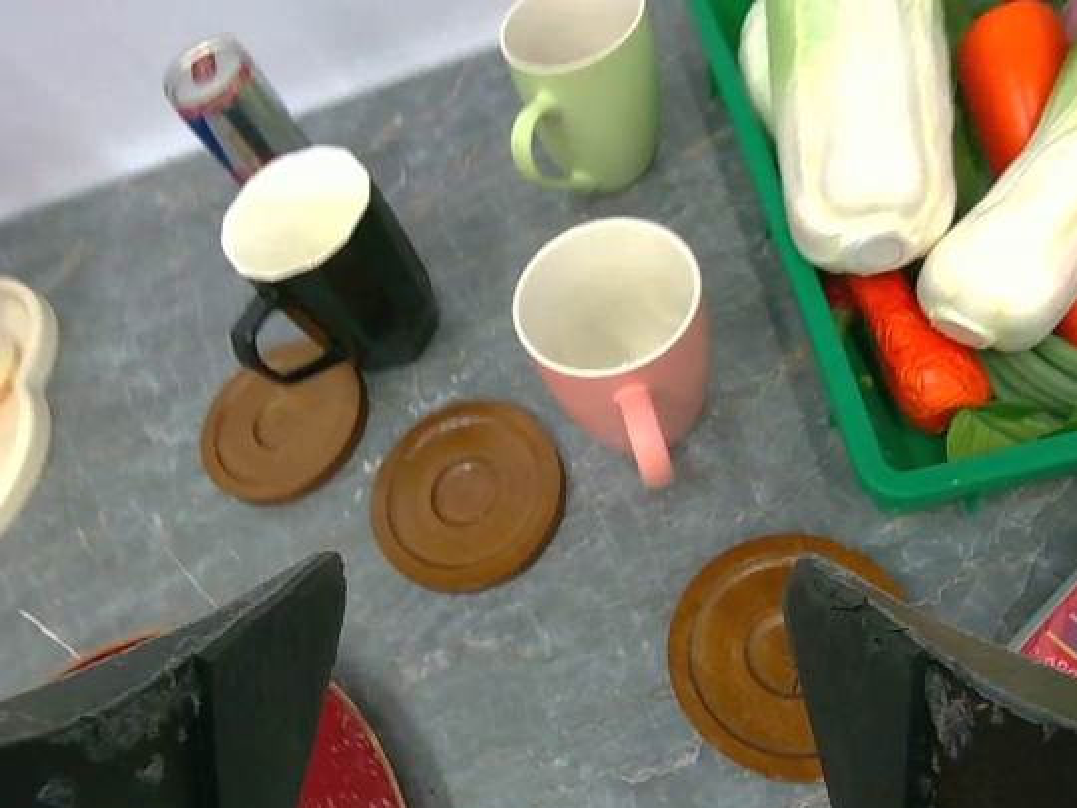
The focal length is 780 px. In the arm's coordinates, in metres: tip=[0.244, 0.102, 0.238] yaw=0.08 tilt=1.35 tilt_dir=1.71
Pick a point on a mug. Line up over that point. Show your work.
Mug: at (607, 300)
Going straight down, the gripper lands at: (700, 734)
Gap right in the picture: about -0.020 m
Gap up in the picture: about 0.193 m
Picture right, in the arm's axes = (cos(yaw), sin(yaw)) = (cos(0.08), sin(0.08)) = (0.997, 0.080)
Picture up, in the arm's axes = (-sin(yaw), cos(yaw)) = (-0.080, 0.997)
Move = gap right * picture right + gap up * picture up = -0.020 * (0.997, 0.080) + 0.193 * (-0.080, 0.997) = (-0.035, 0.191) m
Target = tip + move = (0.244, 0.102) + (-0.035, 0.191) = (0.209, 0.293) m
Length of the move = sqrt((-0.035)^2 + 0.191^2) = 0.194 m
Lined up before the move (within 0.02 m)? 0.194 >= 0.02, so no
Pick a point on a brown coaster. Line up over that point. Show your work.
Brown coaster: at (469, 487)
Going straight down, the gripper lands at: (700, 734)
Gap right in the picture: about -0.113 m
Gap up in the picture: about 0.134 m
Picture right, in the arm's axes = (cos(yaw), sin(yaw)) = (cos(0.08), sin(0.08)) = (0.997, 0.080)
Picture up, in the arm's axes = (-sin(yaw), cos(yaw)) = (-0.080, 0.997)
Move = gap right * picture right + gap up * picture up = -0.113 * (0.997, 0.080) + 0.134 * (-0.080, 0.997) = (-0.123, 0.125) m
Target = tip + move = (0.244, 0.102) + (-0.123, 0.125) = (0.121, 0.227) m
Length of the move = sqrt((-0.123)^2 + 0.125^2) = 0.175 m
Lined up before the move (within 0.02 m)? 0.175 >= 0.02, so no
